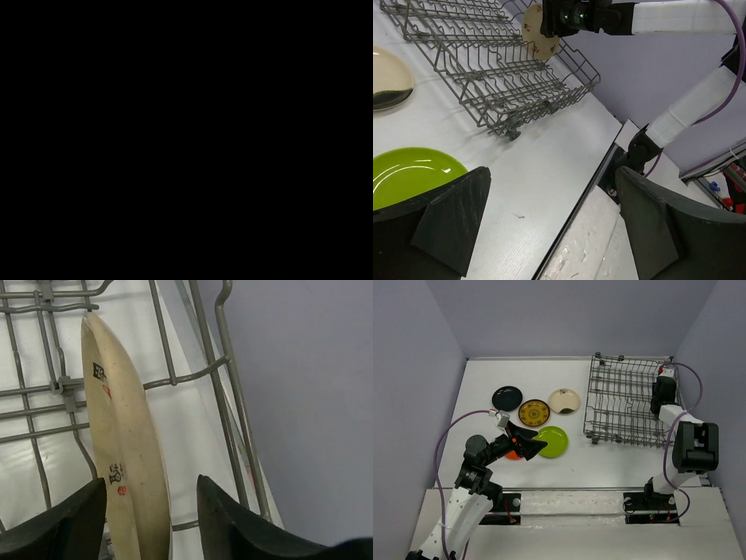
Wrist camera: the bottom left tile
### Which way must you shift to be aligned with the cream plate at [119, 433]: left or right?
Left

